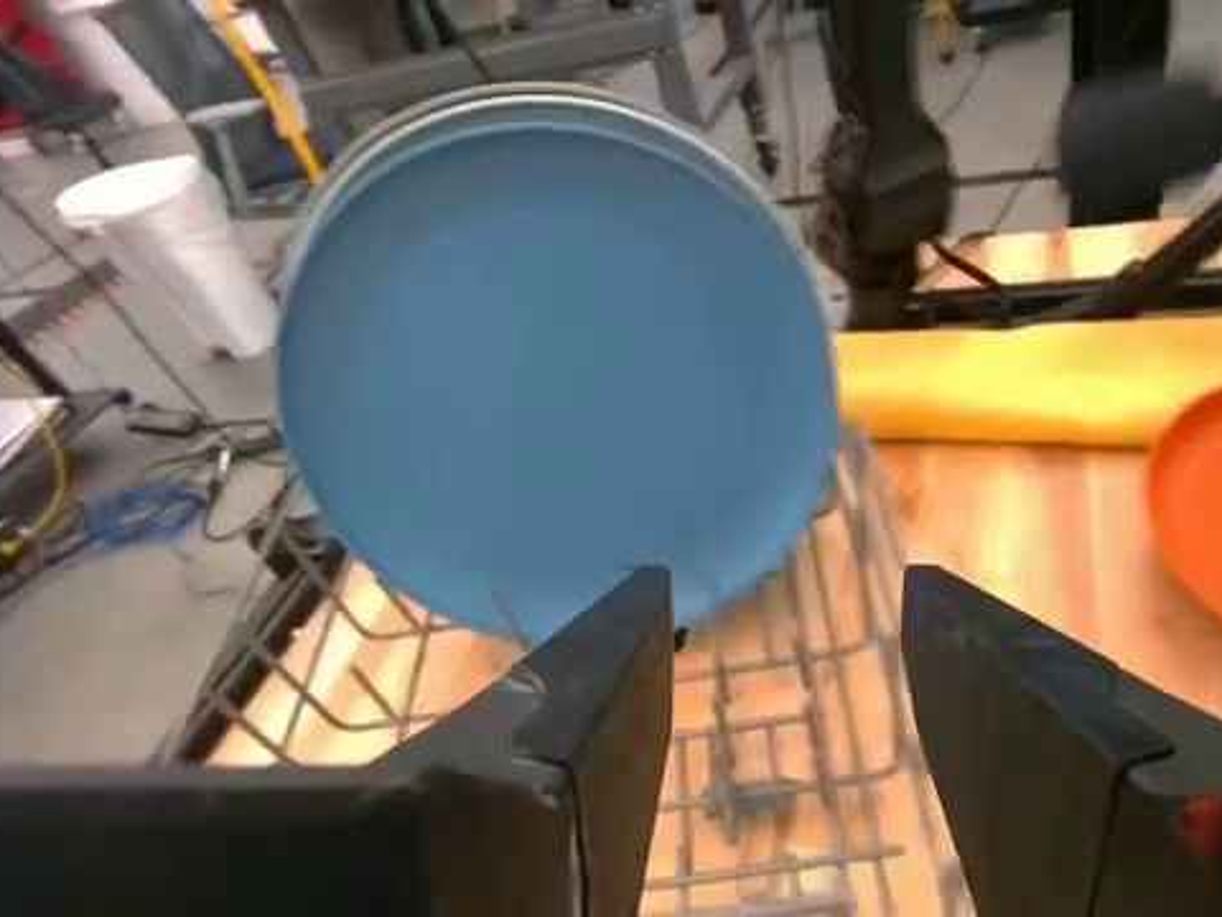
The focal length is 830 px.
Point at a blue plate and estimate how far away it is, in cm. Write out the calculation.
Pixel: (558, 419)
Endpoints: (281, 379), (831, 379)
Size in pixels = 831 − 281 = 550 px
Physical size ≈ 26.1 cm
Distance from the camera = focal length × physical size / size in pixels = 830 × 26.1 / 550 = 39.4 cm
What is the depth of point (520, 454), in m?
0.419
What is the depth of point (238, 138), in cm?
271.1
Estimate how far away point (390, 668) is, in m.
0.508
